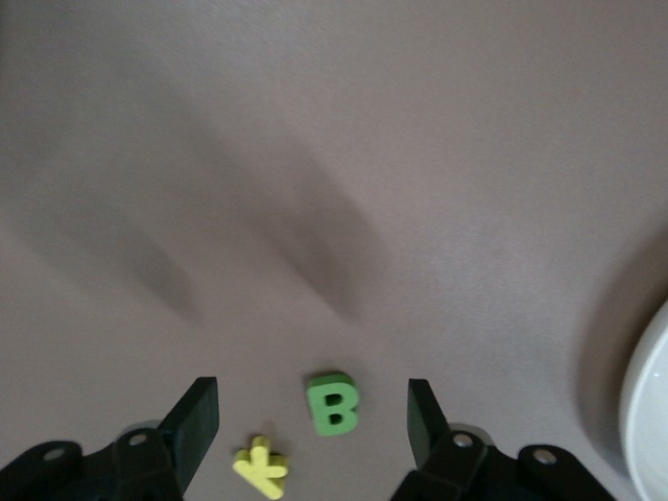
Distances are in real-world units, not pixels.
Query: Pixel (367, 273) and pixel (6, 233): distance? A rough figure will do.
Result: 169 millimetres
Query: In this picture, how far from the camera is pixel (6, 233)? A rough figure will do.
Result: 186 millimetres
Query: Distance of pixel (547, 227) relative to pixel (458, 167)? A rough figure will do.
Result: 52 millimetres
